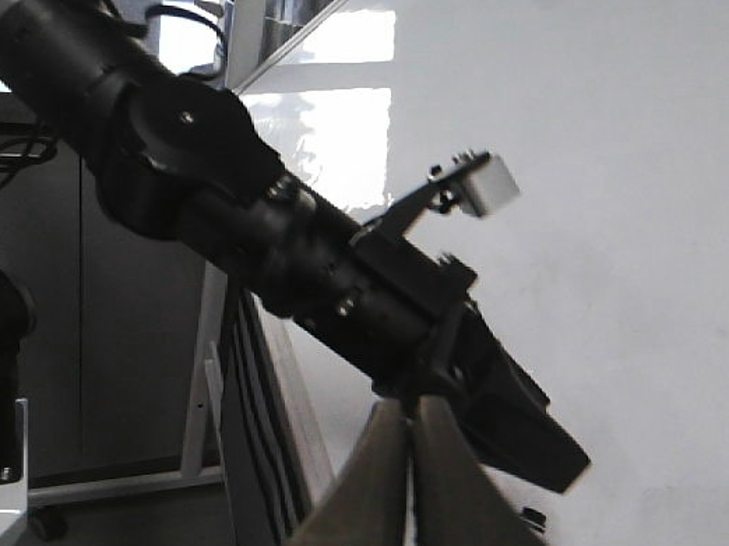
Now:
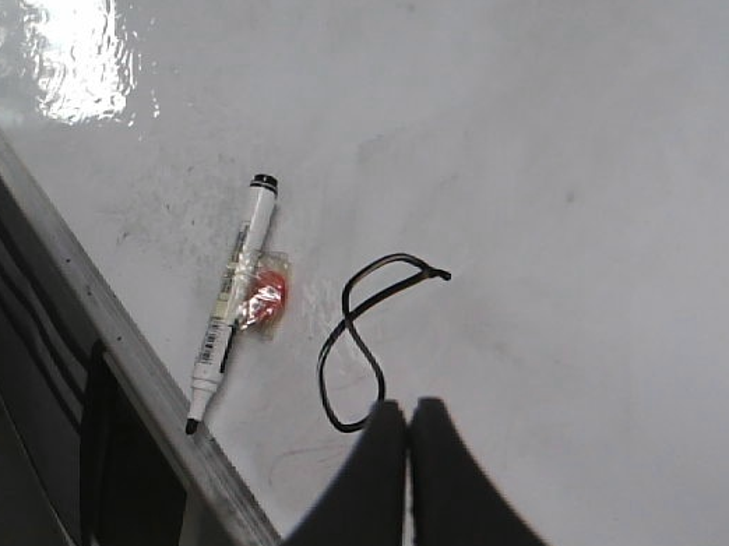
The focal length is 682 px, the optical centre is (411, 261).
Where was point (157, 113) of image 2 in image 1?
hidden
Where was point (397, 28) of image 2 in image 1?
[707, 349]
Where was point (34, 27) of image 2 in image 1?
hidden
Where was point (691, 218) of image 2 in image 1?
out of view
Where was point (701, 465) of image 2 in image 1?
out of view
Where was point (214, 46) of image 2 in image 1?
[495, 309]
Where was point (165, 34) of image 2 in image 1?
hidden
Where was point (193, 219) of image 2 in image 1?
hidden
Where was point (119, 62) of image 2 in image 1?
hidden
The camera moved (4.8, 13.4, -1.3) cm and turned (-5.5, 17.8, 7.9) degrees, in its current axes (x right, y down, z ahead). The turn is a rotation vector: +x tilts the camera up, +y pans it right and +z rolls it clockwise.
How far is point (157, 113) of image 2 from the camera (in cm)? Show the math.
In image 1: hidden, so can't triangulate
Depth by eye ≈ 45.7 cm
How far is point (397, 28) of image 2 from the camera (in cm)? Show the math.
In image 1: (707, 349)
Lens distortion: small
Without the rotation = (707, 349) rotated by (5.5, -17.8, -7.9) degrees = (482, 254)
Parallax in y = 254 − 28 = 226 px
Pixels from centre = 254 − 261 = -7 px
Depth = (focal length × move down − pixels from centre × move ahead) ÷ parallax = (682 × 13.4 − (-7) × (-1.3)) ÷ 226 = (9138.8 − 9.1) ÷ 226 = 9129.7 ÷ 226 = 40.4 cm
